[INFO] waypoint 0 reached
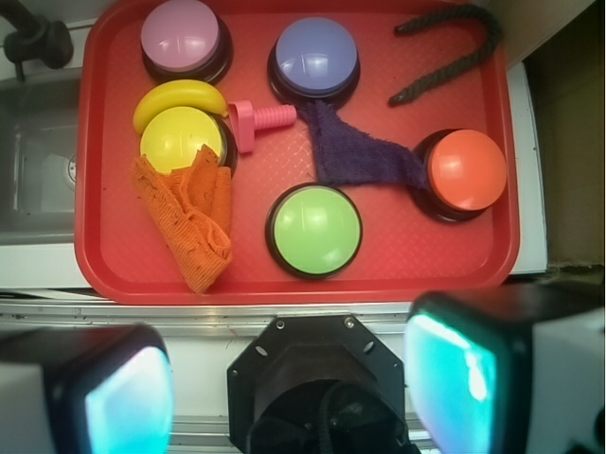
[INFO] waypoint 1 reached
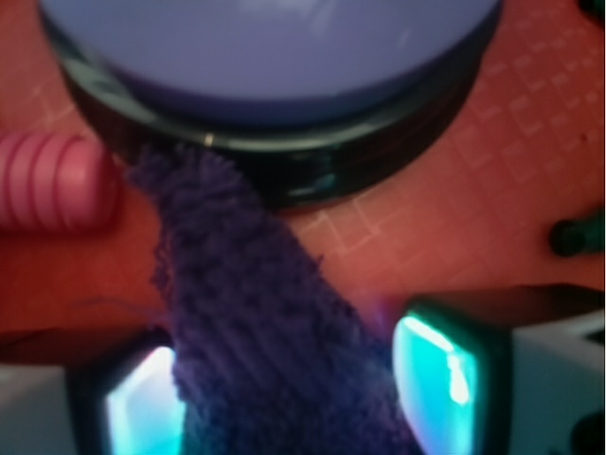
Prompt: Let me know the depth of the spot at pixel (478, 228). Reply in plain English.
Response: Seen from the camera, the spot at pixel (478, 228) lies at a depth of 6.6 cm.

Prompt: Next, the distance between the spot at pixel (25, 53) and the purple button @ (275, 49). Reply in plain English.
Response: A string stretched from the spot at pixel (25, 53) to the purple button @ (275, 49) would measure 7.0 cm.

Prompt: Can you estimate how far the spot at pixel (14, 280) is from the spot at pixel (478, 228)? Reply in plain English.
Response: Going straight from the spot at pixel (478, 228) to the spot at pixel (14, 280) covers 10.0 cm.

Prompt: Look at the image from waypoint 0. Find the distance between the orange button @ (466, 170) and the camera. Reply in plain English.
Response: In camera coordinates, the orange button @ (466, 170) has a depth of 25.8 cm.

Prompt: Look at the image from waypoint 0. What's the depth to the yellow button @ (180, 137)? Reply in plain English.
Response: The yellow button @ (180, 137) appears at a camera distance of 25.3 cm.

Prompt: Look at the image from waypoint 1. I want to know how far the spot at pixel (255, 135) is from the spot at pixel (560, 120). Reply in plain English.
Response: A straight line from the spot at pixel (255, 135) to the spot at pixel (560, 120) would be 7.6 cm long.

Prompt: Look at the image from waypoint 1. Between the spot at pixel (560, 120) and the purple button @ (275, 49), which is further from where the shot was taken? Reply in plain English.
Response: Of the purple button @ (275, 49) and the spot at pixel (560, 120), the more distant from the viewpoint is the spot at pixel (560, 120).

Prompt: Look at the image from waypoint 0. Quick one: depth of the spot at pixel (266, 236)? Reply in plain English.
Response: The spot at pixel (266, 236) lies at roughly 28.2 cm from the camera.

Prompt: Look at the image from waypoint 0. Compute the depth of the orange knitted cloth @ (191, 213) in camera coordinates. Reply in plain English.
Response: Looking through the camera, the orange knitted cloth @ (191, 213) is about 21.4 cm away.

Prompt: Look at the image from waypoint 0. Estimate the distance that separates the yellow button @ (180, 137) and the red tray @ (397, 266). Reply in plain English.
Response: Measured point to point, the yellow button @ (180, 137) and the red tray @ (397, 266) are 22.2 cm apart.

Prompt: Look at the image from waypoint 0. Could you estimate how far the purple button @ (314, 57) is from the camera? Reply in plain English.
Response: The z-distance from the camera to the purple button @ (314, 57) is 26.2 cm.

